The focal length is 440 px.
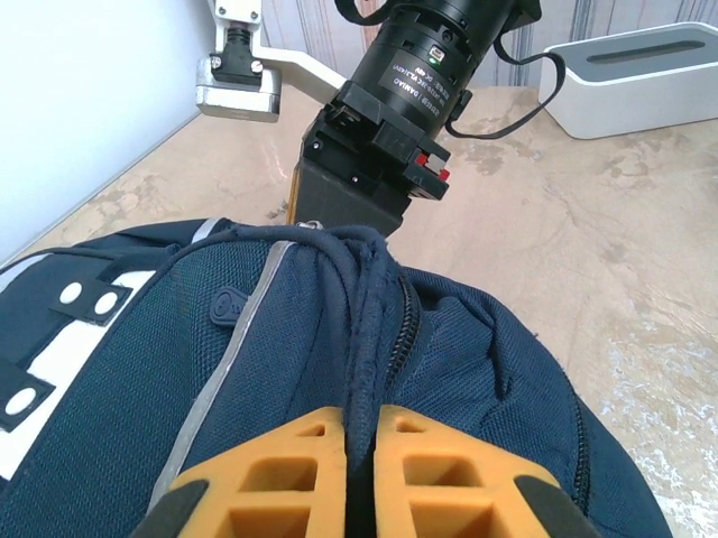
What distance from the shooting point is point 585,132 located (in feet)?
1.481

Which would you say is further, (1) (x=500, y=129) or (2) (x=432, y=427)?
(1) (x=500, y=129)

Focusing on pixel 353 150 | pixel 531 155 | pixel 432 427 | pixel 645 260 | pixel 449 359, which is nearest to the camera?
pixel 432 427

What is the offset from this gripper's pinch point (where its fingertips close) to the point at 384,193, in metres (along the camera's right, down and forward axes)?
(0.012, -0.070, 0.113)

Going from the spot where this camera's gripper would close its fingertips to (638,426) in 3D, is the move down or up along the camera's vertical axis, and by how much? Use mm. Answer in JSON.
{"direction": "down", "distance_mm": 50}

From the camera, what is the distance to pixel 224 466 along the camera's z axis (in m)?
0.068

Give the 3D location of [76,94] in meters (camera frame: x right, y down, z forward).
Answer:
(-0.368, -0.231, 0.576)

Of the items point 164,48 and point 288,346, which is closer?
point 288,346

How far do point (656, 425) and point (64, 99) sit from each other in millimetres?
700

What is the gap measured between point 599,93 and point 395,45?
320 mm

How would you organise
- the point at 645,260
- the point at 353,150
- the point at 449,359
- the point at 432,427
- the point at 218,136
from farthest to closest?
the point at 218,136 → the point at 645,260 → the point at 353,150 → the point at 449,359 → the point at 432,427

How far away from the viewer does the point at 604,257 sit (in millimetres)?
326

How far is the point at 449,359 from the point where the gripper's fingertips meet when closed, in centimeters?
3.6

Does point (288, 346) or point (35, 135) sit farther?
point (35, 135)

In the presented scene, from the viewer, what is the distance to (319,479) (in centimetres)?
6.4

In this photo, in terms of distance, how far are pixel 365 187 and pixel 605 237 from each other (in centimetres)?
23.7

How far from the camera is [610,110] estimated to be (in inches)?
17.08

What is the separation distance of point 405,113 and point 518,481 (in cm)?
16.9

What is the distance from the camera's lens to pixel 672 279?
0.301m

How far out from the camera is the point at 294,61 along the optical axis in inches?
7.52

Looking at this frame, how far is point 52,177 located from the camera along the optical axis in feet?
1.858

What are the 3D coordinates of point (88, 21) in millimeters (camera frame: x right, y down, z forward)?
(-350, -324, 571)

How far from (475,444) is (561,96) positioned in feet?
1.592

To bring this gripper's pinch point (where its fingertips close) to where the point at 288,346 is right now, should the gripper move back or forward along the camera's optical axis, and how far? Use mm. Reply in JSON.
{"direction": "forward", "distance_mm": 38}

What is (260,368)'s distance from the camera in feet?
0.422

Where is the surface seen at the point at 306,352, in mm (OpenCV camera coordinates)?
(-14, 25, 131)

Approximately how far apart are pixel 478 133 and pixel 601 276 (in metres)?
0.245
